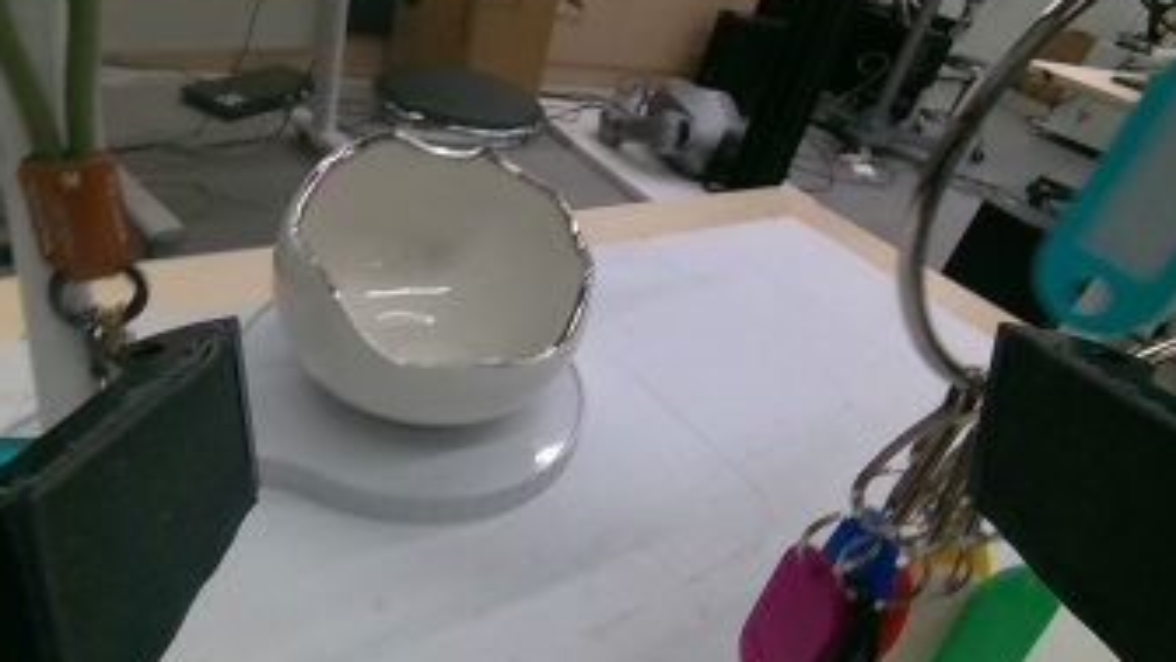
from the camera's view, the white cracked-egg bowl at <432, 302> is, relative to the brown leather fob, on the right.
the depth move for the white cracked-egg bowl at <432, 302> to reach the brown leather fob, relative to the camera, is closer
